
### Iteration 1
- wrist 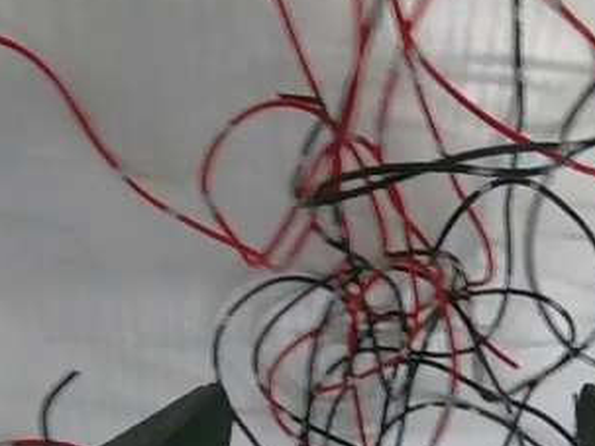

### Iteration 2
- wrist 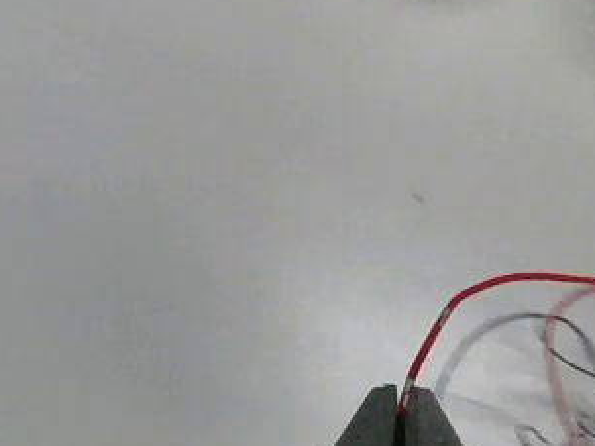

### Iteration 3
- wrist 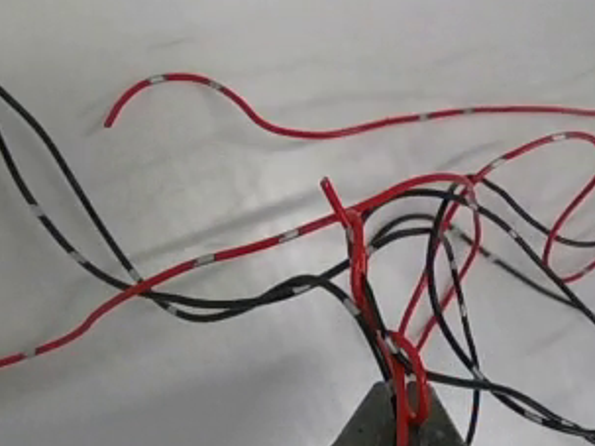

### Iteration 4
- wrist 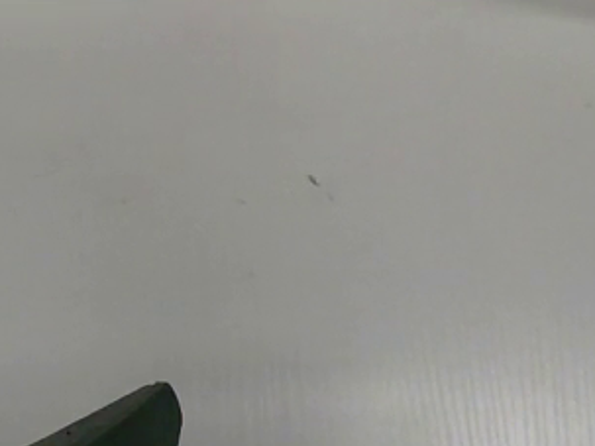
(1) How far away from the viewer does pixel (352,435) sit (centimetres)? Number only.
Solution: 32.3
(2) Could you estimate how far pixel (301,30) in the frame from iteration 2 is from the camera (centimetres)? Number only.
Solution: 40.3
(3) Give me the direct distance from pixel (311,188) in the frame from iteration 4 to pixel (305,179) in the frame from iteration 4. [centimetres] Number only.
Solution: 0.5
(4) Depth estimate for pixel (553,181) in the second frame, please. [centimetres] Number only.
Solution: 40.0
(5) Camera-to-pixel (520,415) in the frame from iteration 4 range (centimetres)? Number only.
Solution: 32.2
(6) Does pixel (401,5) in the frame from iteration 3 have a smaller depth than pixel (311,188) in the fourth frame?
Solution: yes
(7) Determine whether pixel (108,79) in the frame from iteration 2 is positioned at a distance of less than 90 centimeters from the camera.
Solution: yes
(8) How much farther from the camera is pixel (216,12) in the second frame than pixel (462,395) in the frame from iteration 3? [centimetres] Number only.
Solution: 21.8
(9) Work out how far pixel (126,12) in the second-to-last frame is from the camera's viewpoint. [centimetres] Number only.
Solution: 17.0
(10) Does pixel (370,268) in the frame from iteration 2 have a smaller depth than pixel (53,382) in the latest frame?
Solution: no
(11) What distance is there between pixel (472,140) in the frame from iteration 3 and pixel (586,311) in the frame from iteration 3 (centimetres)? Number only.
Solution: 5.5
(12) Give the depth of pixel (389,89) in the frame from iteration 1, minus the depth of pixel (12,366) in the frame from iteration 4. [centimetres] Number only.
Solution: -16.1
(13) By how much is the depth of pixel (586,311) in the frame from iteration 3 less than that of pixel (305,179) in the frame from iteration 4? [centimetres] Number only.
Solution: 16.1
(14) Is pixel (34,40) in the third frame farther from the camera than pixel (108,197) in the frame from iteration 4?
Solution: no
